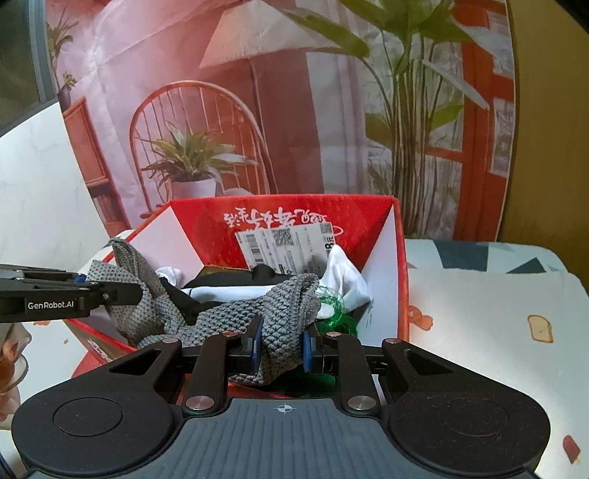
Comparing how far the surface at (x=342, y=210) and the surface at (x=462, y=121) are from the camera, the farther is the surface at (x=462, y=121).
The distance separating the surface at (x=103, y=419) and the surface at (x=315, y=31) is roughly 559 mm.
From the look of it, the surface at (x=315, y=31) is 371 mm from the camera.
Depth-wise, of the surface at (x=103, y=419) and the surface at (x=153, y=54), the nearer is the surface at (x=103, y=419).
Along the camera's viewing axis, the surface at (x=197, y=398) is 60 mm out.
A straight line from the surface at (x=153, y=54) to the surface at (x=342, y=210) would be 591 mm long.
The surface at (x=470, y=185) is at a depth of 443 mm.
The distance from the surface at (x=462, y=121) to the surface at (x=197, y=398) is 553 mm.
